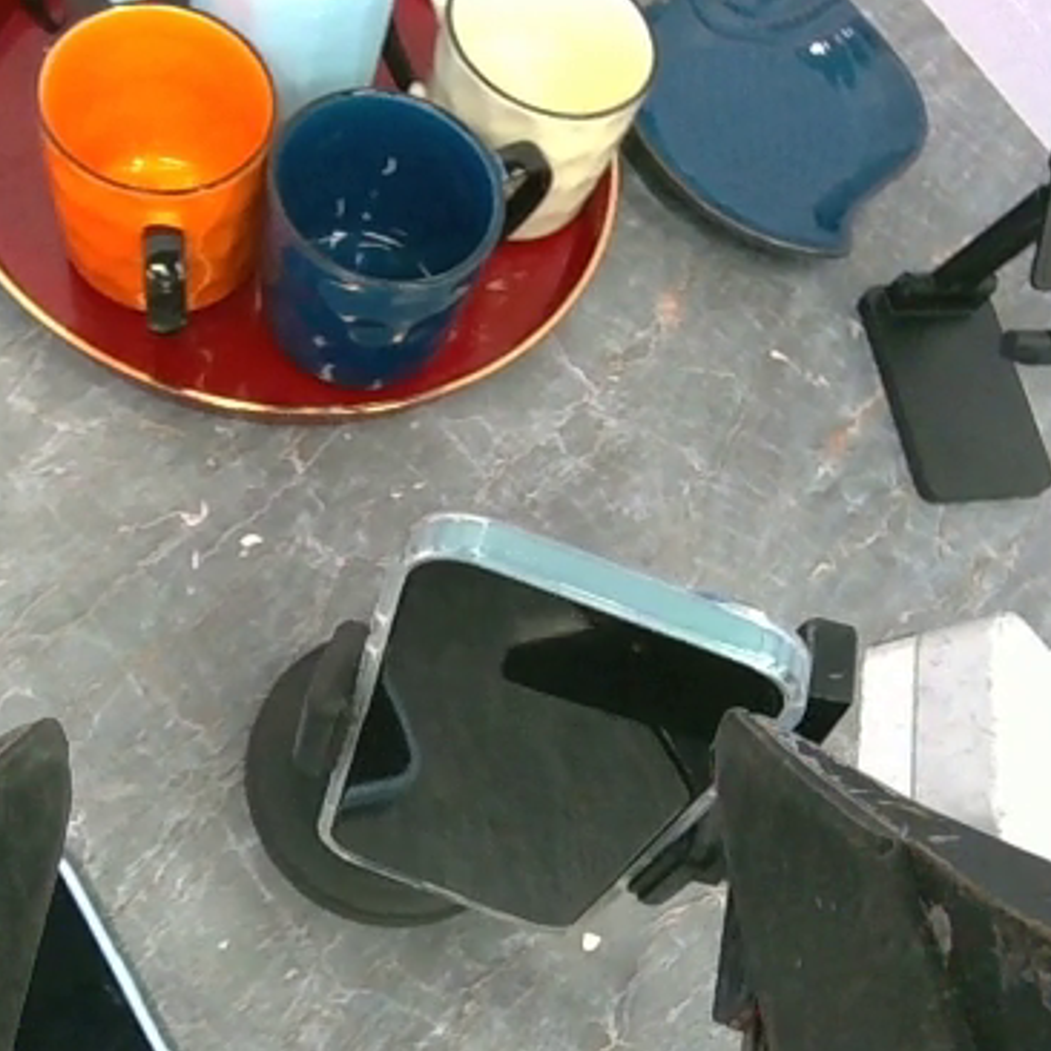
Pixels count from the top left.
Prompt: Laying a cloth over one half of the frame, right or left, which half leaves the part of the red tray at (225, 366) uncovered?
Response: right

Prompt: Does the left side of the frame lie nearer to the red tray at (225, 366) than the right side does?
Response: yes

